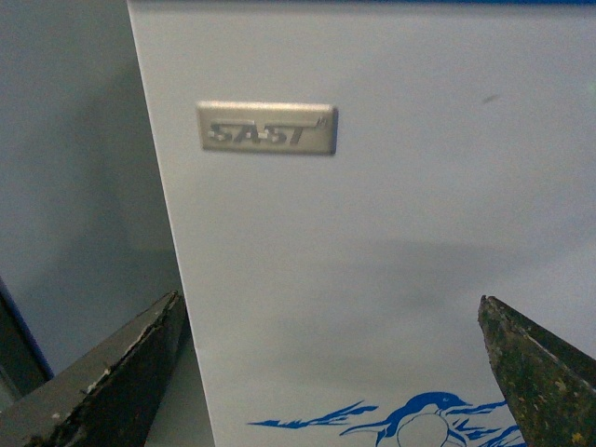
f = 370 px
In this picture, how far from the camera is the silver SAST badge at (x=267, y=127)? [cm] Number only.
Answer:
18.4
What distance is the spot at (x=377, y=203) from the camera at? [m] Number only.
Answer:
0.200
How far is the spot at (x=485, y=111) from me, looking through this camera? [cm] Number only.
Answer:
17.4
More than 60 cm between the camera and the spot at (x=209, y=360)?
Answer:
no
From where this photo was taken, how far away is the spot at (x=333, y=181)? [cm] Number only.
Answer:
19.6
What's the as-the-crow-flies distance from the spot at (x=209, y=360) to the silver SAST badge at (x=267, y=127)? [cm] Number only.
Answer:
18.7
